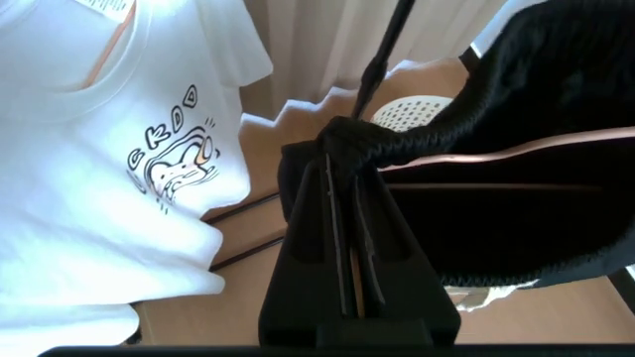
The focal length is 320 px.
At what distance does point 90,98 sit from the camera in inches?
10.70

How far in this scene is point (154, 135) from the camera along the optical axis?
0.387 metres

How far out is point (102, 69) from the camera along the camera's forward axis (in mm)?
272

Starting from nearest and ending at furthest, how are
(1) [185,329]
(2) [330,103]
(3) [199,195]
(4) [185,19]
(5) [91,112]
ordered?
(5) [91,112] → (4) [185,19] → (3) [199,195] → (1) [185,329] → (2) [330,103]

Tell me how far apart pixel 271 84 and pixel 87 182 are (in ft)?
2.790

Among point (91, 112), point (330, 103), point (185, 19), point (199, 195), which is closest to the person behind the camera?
point (91, 112)

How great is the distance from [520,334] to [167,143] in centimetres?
138.6

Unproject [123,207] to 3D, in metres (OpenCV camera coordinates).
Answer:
(-0.228, 0.038, 0.383)

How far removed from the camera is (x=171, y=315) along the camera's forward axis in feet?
3.601

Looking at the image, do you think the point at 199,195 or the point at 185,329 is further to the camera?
the point at 185,329

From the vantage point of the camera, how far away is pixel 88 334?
378 millimetres

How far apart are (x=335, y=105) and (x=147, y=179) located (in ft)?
3.582

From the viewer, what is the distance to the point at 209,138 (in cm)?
53.0

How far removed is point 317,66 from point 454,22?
605 millimetres

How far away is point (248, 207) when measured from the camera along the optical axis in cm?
123.6

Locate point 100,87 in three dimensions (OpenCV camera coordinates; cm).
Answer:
(-18.5, -7.7, 27.7)

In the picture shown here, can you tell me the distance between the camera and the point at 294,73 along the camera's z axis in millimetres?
1128

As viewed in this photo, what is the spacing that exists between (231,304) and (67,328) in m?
0.824

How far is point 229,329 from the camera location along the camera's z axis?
3.578 ft

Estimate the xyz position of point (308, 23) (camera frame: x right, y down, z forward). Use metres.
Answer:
(-0.018, -0.443, 0.931)

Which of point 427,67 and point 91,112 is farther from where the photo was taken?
point 427,67

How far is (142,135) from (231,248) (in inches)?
34.60

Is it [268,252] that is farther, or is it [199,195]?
[268,252]
